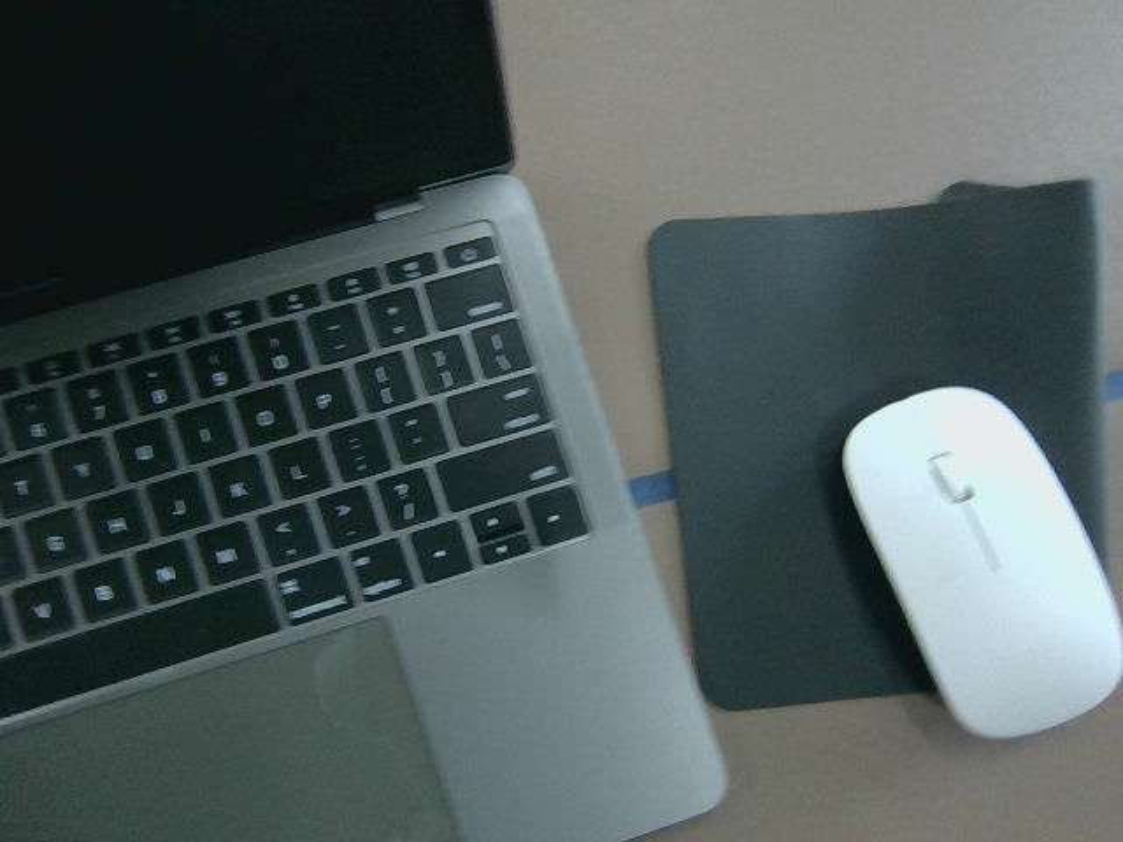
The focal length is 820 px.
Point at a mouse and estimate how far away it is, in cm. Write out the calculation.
Position in the image: (972, 525)
Opposite edges: (914, 395), (1062, 721)
Apparent size = √((1062 − 914)² + (721 − 395)²) = 358 px
True size ≈ 11.3 cm
Depth = focal length × true size / apparent size = 820 × 11.3 / 358 = 25.9 cm
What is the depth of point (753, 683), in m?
0.268
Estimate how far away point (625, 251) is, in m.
0.276
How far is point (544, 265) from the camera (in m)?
0.267
